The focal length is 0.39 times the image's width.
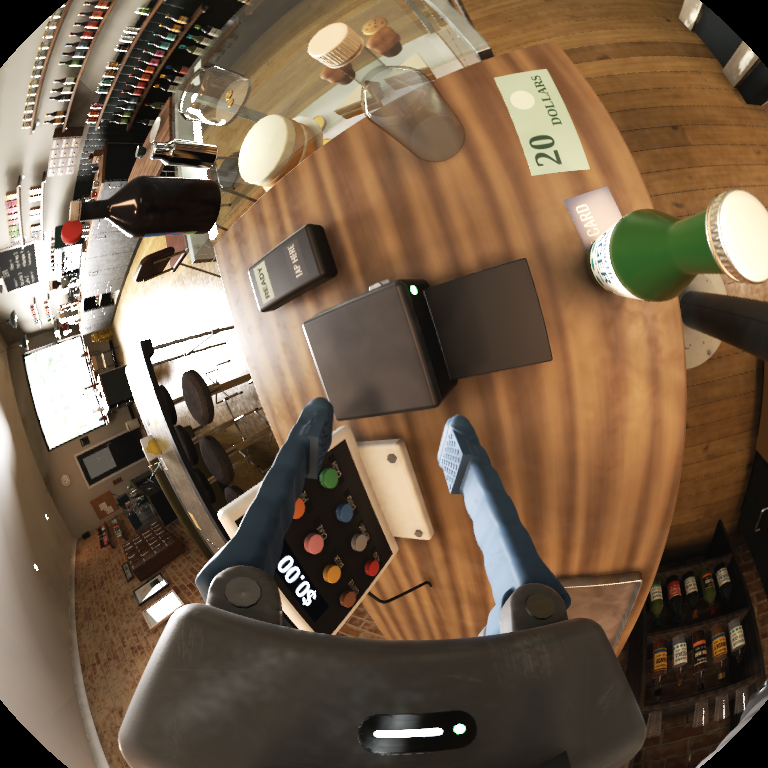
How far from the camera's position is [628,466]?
10.37 inches

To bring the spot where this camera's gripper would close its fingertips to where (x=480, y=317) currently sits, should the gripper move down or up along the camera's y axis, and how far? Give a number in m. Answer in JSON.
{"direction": "up", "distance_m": 0.093}

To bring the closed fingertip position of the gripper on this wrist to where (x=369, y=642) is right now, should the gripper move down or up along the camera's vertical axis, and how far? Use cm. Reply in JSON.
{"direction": "down", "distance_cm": 2.0}

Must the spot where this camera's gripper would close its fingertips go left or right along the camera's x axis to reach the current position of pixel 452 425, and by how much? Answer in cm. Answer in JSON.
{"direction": "right", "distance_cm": 3.6}

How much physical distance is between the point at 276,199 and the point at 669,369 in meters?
0.573

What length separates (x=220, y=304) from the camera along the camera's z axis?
2.279m

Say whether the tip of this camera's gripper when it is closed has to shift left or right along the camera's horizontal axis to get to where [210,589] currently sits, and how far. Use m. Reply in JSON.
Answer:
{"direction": "left", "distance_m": 0.044}

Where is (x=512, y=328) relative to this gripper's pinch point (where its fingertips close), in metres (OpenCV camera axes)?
(0.119, -0.081, 0.088)

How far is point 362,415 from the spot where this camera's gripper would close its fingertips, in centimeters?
14.1

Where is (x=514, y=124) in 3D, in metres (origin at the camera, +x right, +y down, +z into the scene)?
(0.138, -0.275, 0.212)

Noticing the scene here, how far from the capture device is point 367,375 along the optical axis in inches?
11.53

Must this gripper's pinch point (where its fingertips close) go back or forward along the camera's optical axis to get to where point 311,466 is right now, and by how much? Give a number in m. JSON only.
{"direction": "back", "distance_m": 0.035}

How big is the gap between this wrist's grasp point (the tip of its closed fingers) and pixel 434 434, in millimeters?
223

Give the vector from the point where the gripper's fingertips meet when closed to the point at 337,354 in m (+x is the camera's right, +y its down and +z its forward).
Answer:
(-0.050, -0.059, 0.129)

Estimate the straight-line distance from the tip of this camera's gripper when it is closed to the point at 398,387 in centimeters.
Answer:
10.9

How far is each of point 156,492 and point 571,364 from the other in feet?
19.143

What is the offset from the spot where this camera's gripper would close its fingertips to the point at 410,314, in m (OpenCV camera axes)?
(0.021, -0.089, 0.079)

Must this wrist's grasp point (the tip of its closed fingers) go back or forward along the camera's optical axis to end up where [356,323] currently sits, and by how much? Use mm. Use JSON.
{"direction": "forward", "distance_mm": 106}

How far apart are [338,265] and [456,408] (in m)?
0.240

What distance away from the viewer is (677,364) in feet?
0.680
